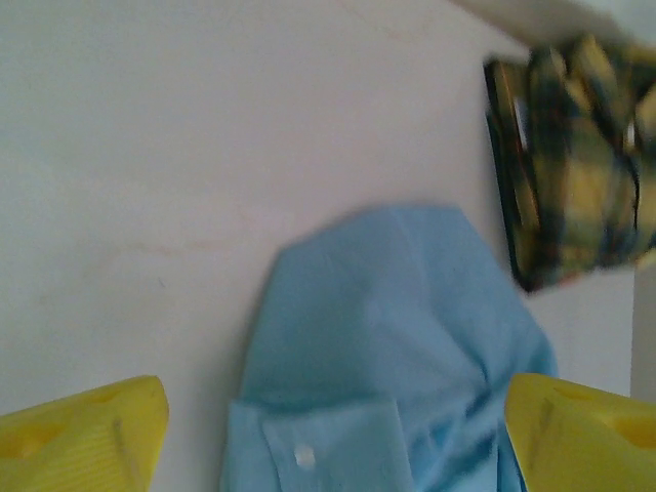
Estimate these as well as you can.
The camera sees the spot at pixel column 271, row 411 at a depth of 0.234 m.
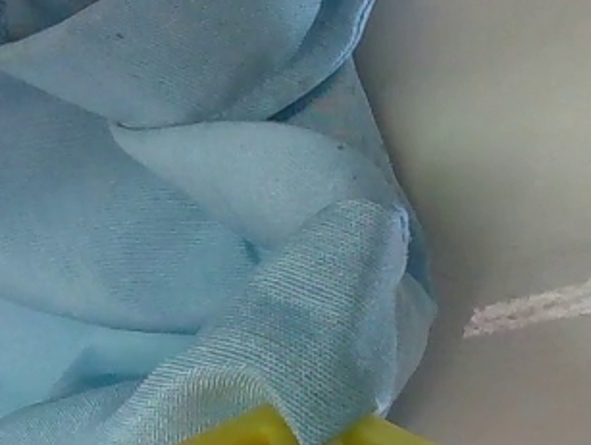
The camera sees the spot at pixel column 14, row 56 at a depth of 0.174 m.
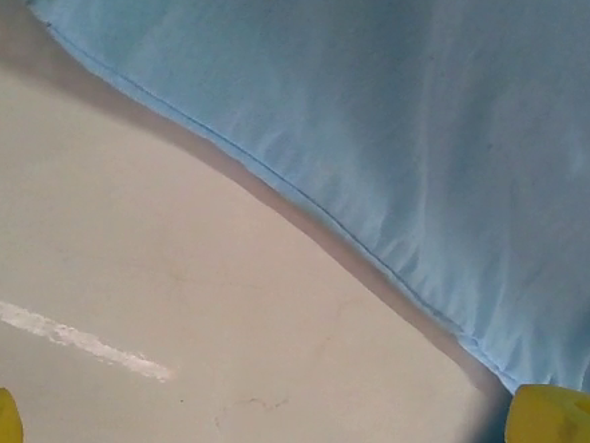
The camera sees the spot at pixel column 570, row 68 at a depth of 0.254 m.
